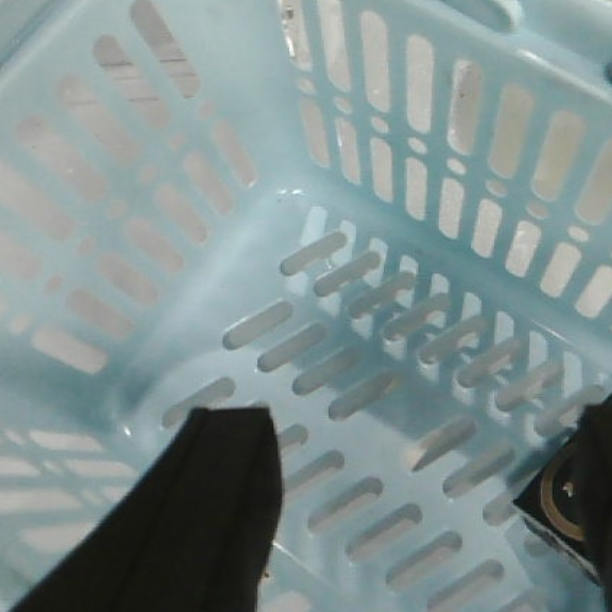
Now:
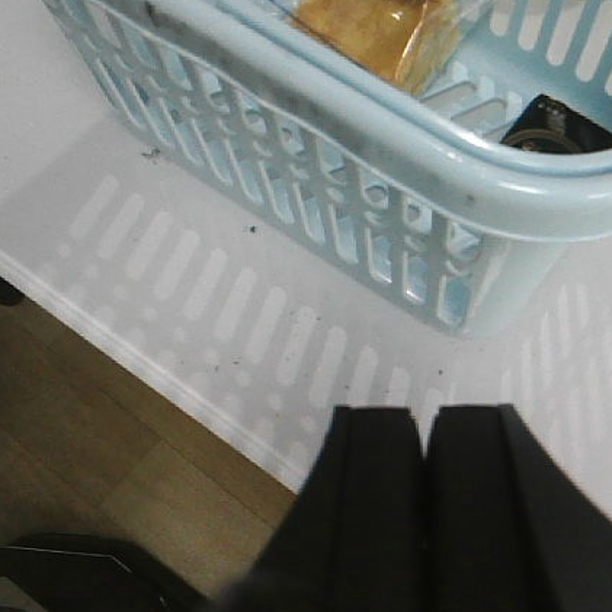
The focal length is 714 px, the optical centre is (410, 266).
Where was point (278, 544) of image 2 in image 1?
on the gripper
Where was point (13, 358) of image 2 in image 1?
hidden
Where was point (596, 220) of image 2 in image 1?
out of view
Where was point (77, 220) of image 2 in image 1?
hidden
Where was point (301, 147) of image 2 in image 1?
out of view
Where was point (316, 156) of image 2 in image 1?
out of view
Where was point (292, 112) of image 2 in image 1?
out of view
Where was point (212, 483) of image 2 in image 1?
hidden
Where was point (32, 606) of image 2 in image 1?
out of view
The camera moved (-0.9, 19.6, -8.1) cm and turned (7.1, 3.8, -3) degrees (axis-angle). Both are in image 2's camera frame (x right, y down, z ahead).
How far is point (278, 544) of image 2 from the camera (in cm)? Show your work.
In image 1: it moves with the camera, so can't triangulate
Depth ≈ 8.0 cm
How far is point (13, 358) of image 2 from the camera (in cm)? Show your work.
In image 1: hidden, so can't triangulate
Depth ≈ 118.9 cm
